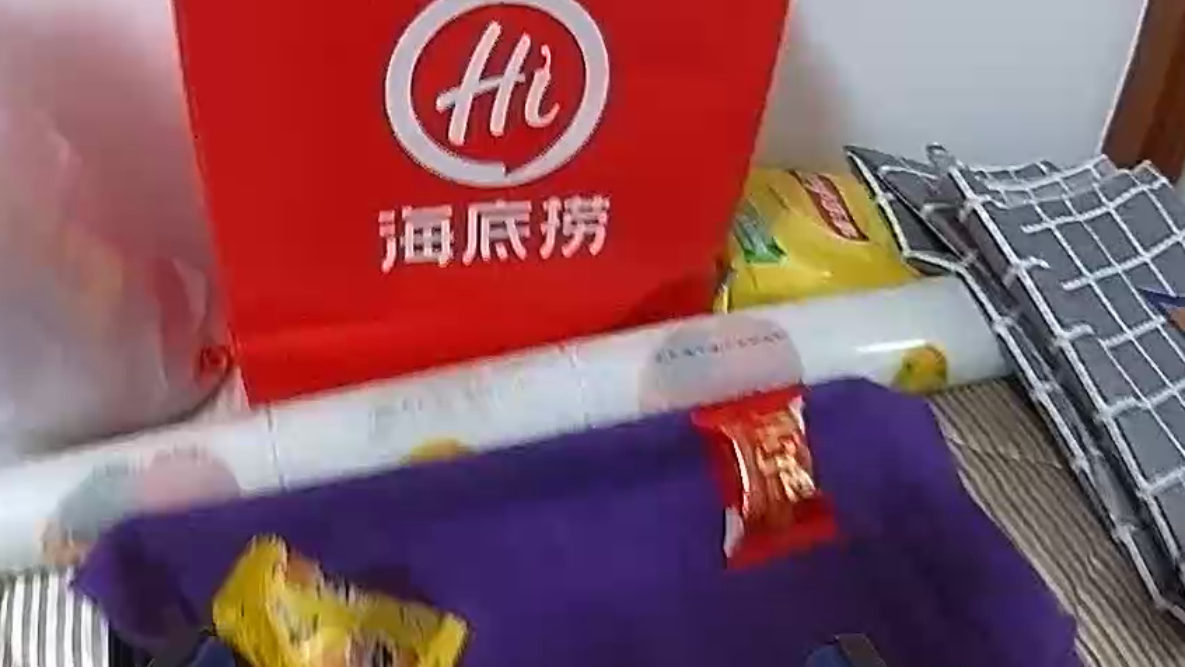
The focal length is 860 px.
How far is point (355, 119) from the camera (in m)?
0.295
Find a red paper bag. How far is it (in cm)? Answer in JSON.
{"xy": [490, 77], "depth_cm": 29.6}
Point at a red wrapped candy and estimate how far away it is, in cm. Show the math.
Pixel: (771, 477)
Edge pixels: (748, 400), (784, 554)
Size in pixels = sqrt((784 - 748)**2 + (554 - 400)**2) = 158 px
Real size ~ 6.6 cm
Distance from the camera = focal length * real size / size in pixels = 860 * 6.6 / 158 = 35.9 cm
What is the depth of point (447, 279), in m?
0.356
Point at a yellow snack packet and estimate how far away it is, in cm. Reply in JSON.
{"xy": [350, 666], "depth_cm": 25.6}
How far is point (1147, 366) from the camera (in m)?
0.402
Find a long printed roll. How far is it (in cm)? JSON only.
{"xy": [364, 428], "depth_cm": 32.4}
